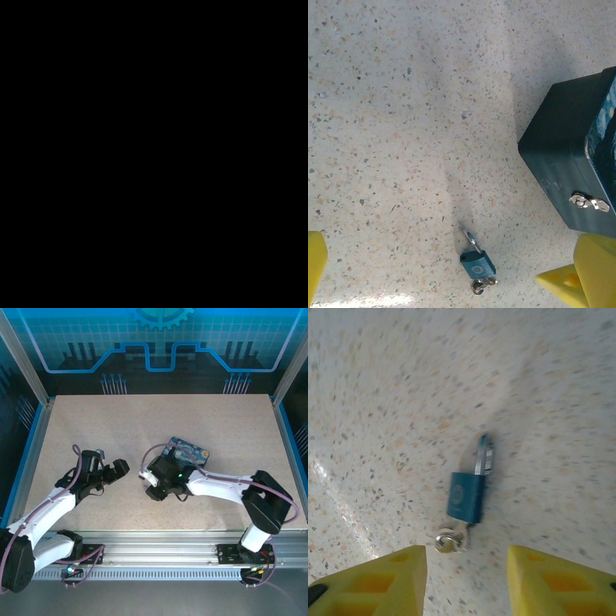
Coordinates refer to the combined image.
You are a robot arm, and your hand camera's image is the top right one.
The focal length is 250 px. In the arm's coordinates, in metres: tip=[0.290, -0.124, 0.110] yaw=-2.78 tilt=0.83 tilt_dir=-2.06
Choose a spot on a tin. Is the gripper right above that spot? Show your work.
Tin: pixel (587, 173)
Spot straight below the gripper: (357, 207)
Gap right in the image ≈ 0.192 m
Gap up in the image ≈ 0.021 m
Image right, in the arm's axes = (cos(yaw), sin(yaw)) = (cos(-2.78), sin(-2.78)) = (-0.935, -0.354)
Image up, in the arm's axes = (-sin(yaw), cos(yaw)) = (0.354, -0.935)
Move = gap right × image right + gap up × image up = 0.192 × (-0.935, -0.354) + 0.021 × (0.354, -0.935) = (-0.172, -0.088) m
Target = tip + move = (0.290, -0.124) + (-0.172, -0.088) = (0.118, -0.212) m
Distance to move = √((-0.172)² + (-0.088)²) = 0.193 m
Lined up (within 0.02 m)? 0.193 ≥ 0.02, so no
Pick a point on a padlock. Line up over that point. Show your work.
Padlock: pixel (476, 263)
Spot straight below the gripper: (357, 207)
Gap right in the image ≈ 0.097 m
Gap up in the image ≈ -0.056 m
Image right, in the arm's axes = (cos(yaw), sin(yaw)) = (cos(-2.78), sin(-2.78)) = (-0.935, -0.354)
Image up, in the arm's axes = (-sin(yaw), cos(yaw)) = (0.354, -0.935)
Move = gap right × image right + gap up × image up = 0.097 × (-0.935, -0.354) + (-0.056) × (0.354, -0.935) = (-0.111, 0.018) m
Target = tip + move = (0.290, -0.124) + (-0.111, 0.018) = (0.179, -0.106) m
Distance to move = √((-0.111)² + 0.018²) = 0.112 m
Lined up before the move (within 0.02 m)? 0.112 ≥ 0.02, so no
